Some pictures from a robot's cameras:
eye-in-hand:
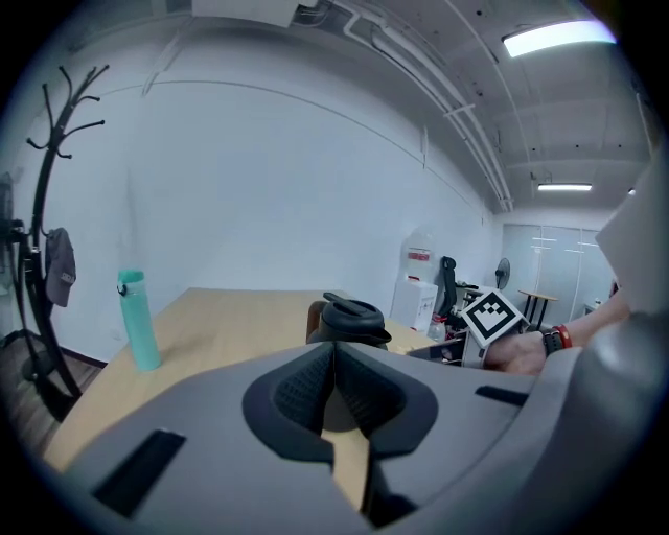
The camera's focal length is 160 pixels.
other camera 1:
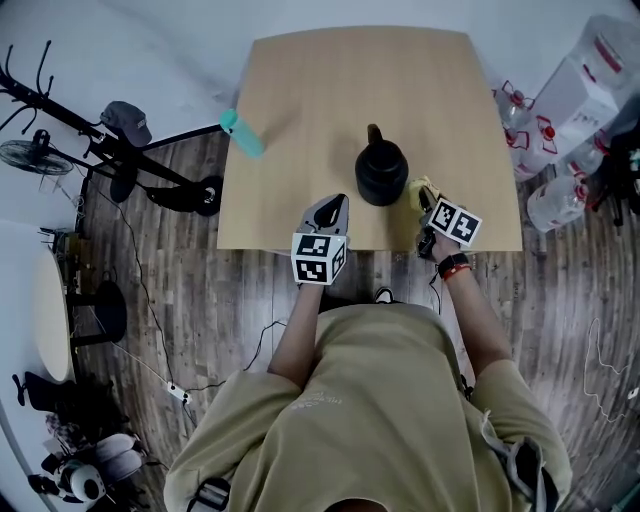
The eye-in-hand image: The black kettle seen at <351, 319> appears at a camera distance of twenty-two centimetres.
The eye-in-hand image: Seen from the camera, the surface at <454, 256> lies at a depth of two hundred nine centimetres.
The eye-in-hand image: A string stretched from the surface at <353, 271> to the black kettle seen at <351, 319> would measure one hundred eight centimetres.
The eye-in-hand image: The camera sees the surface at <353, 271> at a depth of one hundred thirty centimetres.
